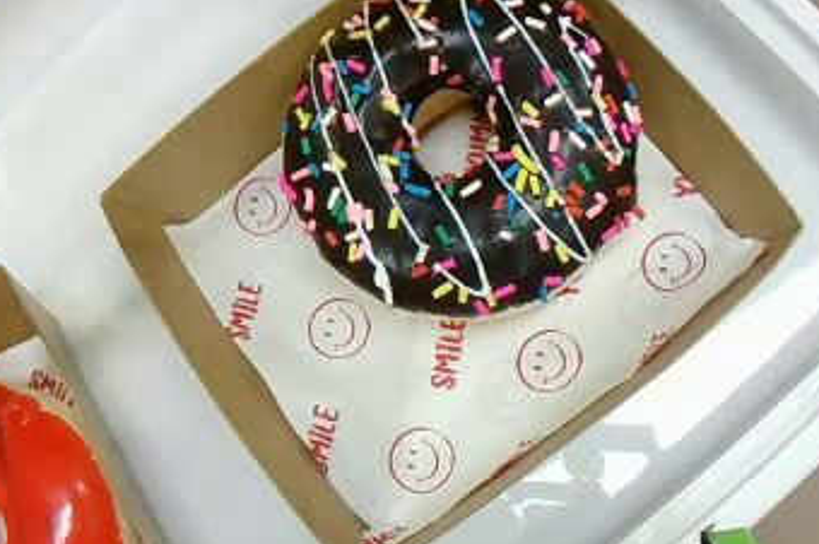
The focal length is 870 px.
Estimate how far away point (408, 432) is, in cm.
23.2
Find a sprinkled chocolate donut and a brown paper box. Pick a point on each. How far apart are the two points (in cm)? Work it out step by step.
Sprinkled chocolate donut: pixel (487, 239), depth ~ 21.0 cm
Brown paper box: pixel (215, 148), depth ~ 24.2 cm
Offset in the image plane ~ 8.1 cm
Depth offset = 24.2 - 21.0 = 3.2 cm
Total distance = sqrt(offset in the image plane**2 + depth offset**2) = sqrt(8.1**2 + 3.2**2) = 8.7 cm
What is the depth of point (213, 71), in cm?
26.5
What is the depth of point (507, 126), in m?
0.21
